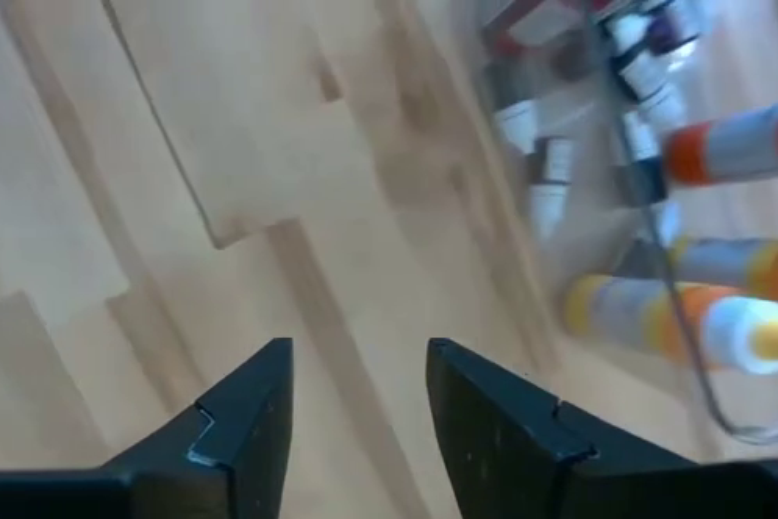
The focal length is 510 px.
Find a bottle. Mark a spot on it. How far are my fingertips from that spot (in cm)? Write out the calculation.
Where the fingertips would meet: at (371, 366), depth ~ 10.9 cm
Bottle: at (764, 143), depth ~ 22.4 cm
Forward = object depth - fingertip depth = 22.4 - 10.9 = 11.5 cm
Right of the fingertips ~ 18.7 cm
Down from the fingertips ~ -7.9 cm
Total distance = sqrt(forward**2 + right**2 + down**2) = sqrt(11.5**2 + 18.7**2 + (-7.9)**2) = 23.3 cm
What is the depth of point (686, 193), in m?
0.28
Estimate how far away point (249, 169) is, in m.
0.25
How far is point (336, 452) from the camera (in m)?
0.26
